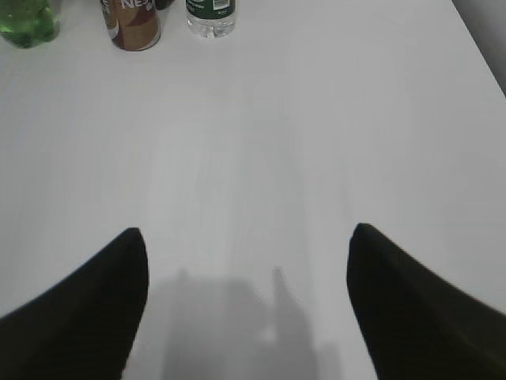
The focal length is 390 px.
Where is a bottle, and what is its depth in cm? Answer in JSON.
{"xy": [211, 17], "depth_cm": 35.4}
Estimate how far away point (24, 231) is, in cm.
25.2
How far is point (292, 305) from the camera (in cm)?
22.8
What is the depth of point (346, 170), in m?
0.288
